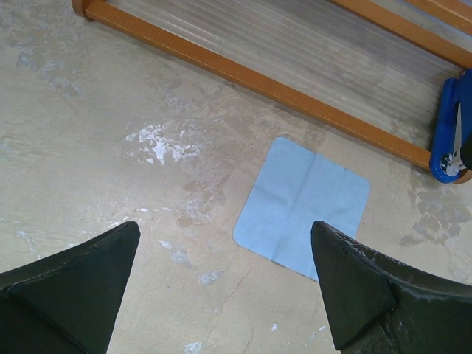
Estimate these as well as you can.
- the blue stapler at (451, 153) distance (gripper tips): 33.3 centimetres
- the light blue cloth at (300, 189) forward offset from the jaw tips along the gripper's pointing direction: 13.3 centimetres
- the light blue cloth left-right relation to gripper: right
